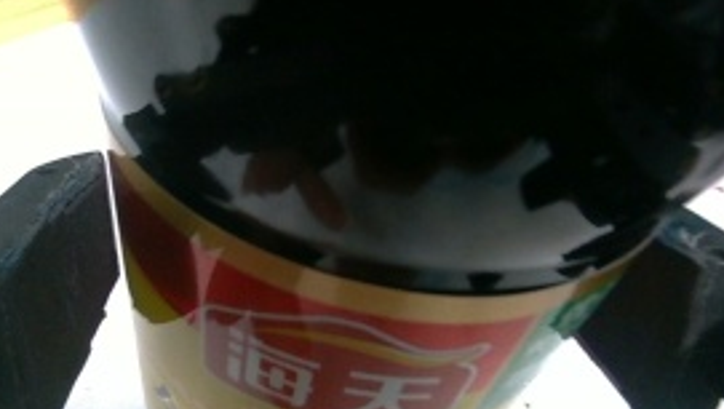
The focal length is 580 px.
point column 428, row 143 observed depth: 2 in
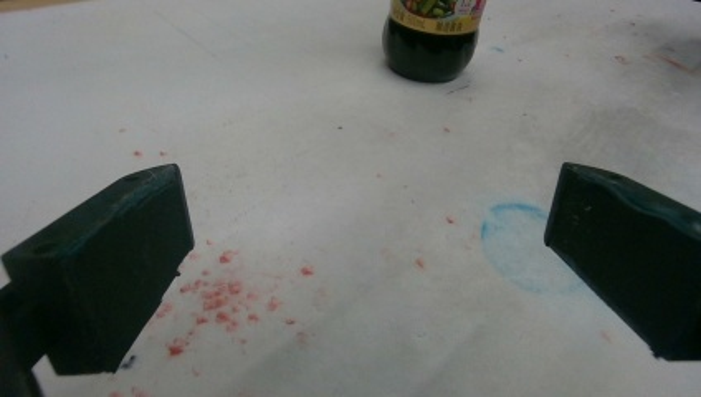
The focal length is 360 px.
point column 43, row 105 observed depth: 8 in
